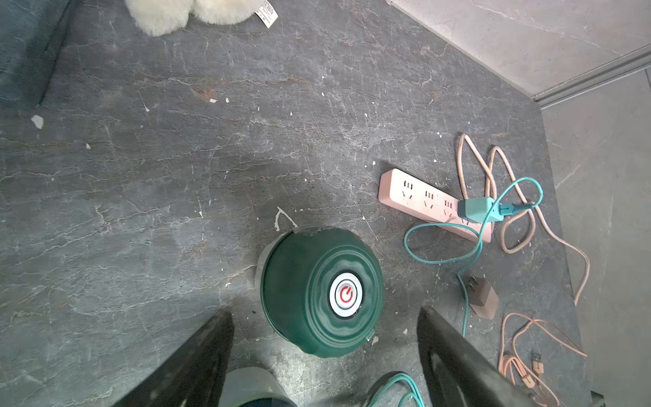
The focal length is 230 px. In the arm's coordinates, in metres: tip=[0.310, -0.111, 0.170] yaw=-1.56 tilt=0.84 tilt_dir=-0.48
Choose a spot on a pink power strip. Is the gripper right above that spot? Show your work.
Pink power strip: at (405, 194)
Going straight down, the gripper lands at: (282, 300)
Gap right in the image ≈ 0.188 m
Gap up in the image ≈ 0.102 m
Image right, in the arm's axes = (cos(yaw), sin(yaw)) = (cos(-1.56), sin(-1.56)) = (0.011, -1.000)
Image up, in the arm's axes = (-sin(yaw), cos(yaw)) = (1.000, 0.011)
Move = gap right × image right + gap up × image up = 0.188 × (0.011, -1.000) + 0.102 × (1.000, 0.011) = (0.104, -0.187) m
Goal = tip + move = (0.310, -0.111) + (0.104, -0.187) = (0.414, -0.298) m
Distance to move = √(0.104² + (-0.187)²) = 0.214 m
Lined up (within 0.02 m)? 0.214 ≥ 0.02, so no
